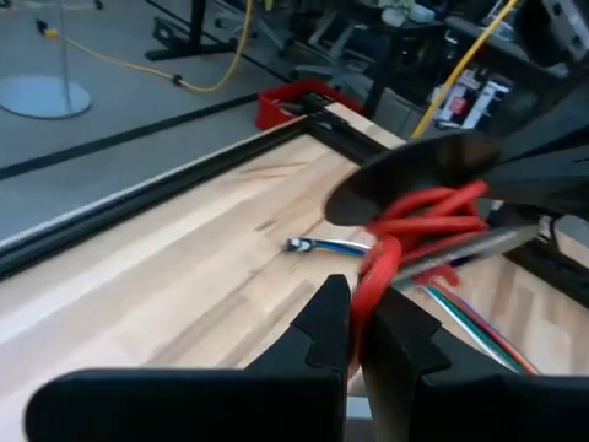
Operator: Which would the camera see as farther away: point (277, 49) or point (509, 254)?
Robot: point (277, 49)
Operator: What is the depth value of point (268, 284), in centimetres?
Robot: 43.0
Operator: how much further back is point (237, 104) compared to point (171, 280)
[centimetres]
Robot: 223.3
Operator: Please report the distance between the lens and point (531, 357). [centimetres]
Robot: 45.8
